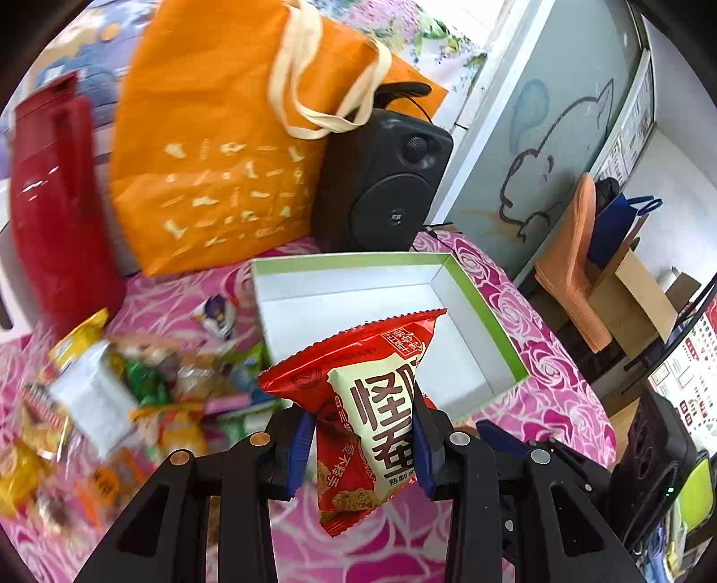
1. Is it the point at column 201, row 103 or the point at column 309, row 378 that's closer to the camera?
The point at column 309, row 378.
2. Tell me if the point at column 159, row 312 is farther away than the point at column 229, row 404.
Yes.
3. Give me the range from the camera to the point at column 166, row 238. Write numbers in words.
Nine inches.
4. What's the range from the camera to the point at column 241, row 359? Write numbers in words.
Nine inches.
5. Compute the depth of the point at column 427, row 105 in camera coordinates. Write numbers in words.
Twelve inches.
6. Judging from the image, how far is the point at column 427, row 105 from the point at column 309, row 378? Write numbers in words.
Sixteen inches.
